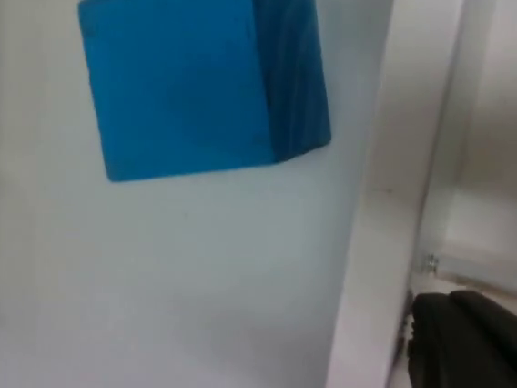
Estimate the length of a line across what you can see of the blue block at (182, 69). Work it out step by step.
Physical size ≈ 6.8 cm
Edge pixels: (91, 85), (318, 47)
Size in the image = √((318 - 91)² + (85 - 47)²) = 230 px
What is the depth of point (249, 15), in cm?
13.2
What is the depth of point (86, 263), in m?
0.247
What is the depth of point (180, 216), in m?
0.216
